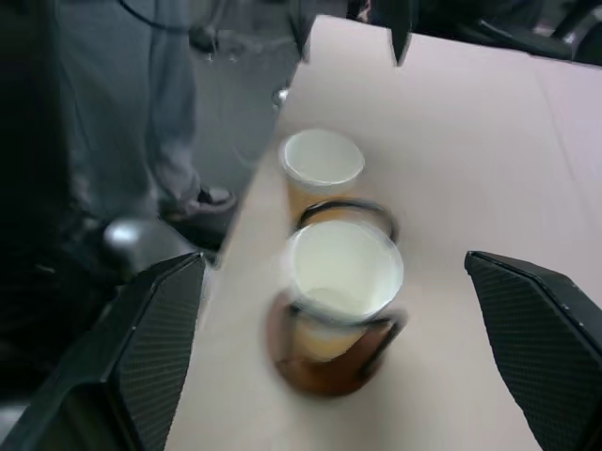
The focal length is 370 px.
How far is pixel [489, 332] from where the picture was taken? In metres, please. 0.093 m
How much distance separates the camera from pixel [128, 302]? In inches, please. 2.8 in
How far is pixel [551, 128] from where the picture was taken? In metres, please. 0.515 m
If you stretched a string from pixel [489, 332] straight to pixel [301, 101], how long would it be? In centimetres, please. 46.2 cm
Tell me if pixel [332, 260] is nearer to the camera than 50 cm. Yep
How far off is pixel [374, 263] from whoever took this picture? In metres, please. 0.250 m
